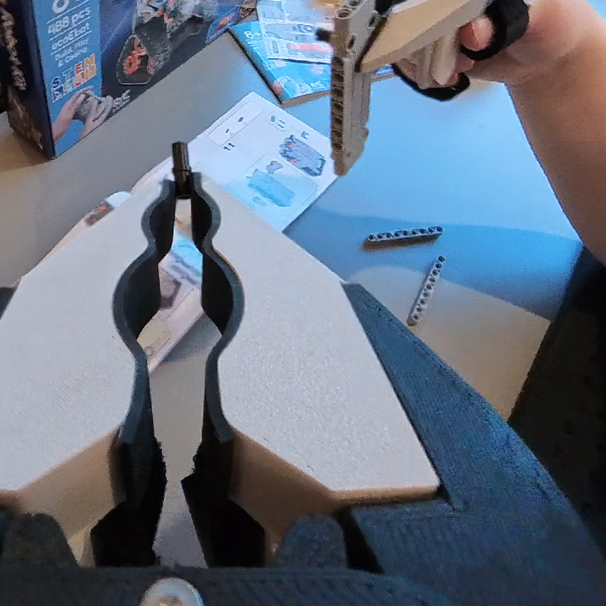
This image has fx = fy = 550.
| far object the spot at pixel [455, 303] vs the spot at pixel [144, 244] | the spot at pixel [455, 303] |
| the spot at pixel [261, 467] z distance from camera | 7.1 cm |
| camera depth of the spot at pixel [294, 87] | 55.4 cm |
